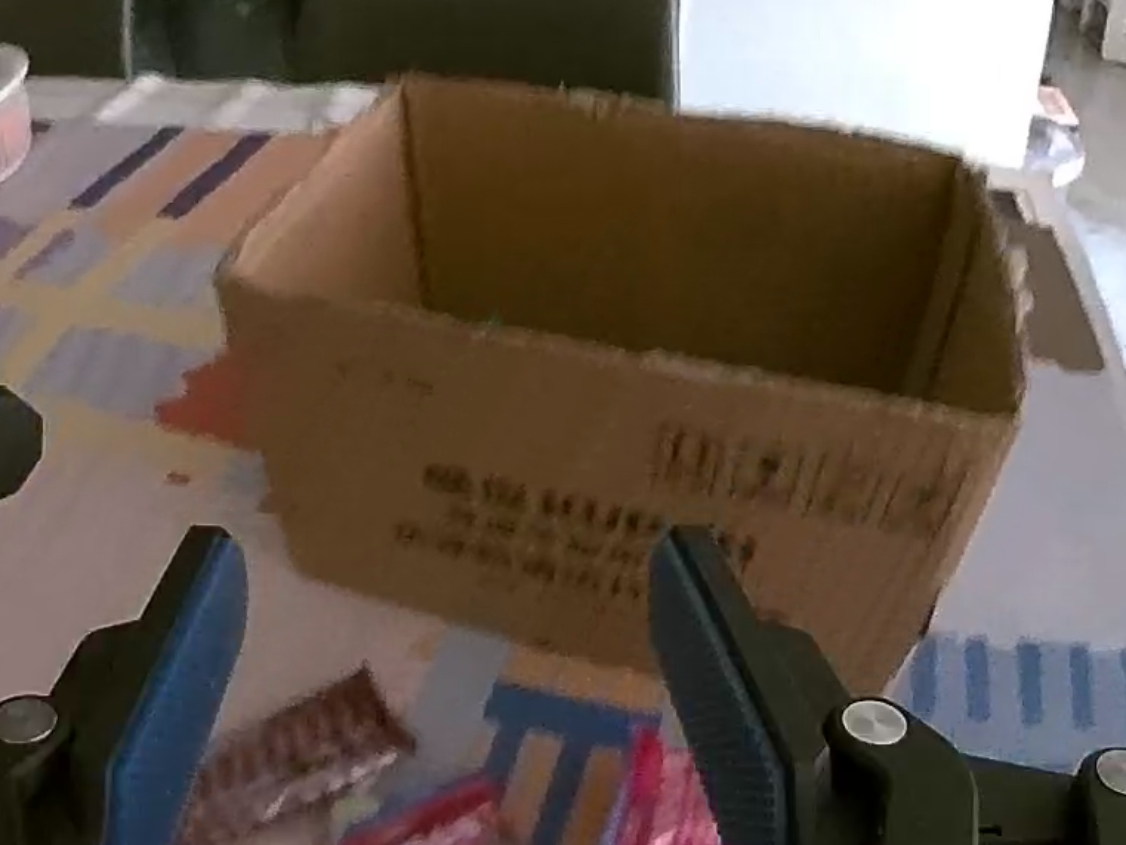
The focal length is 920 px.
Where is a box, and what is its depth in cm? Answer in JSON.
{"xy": [494, 444], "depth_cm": 25.6}
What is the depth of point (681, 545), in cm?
10.3
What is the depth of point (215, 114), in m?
0.758
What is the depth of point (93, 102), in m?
0.818
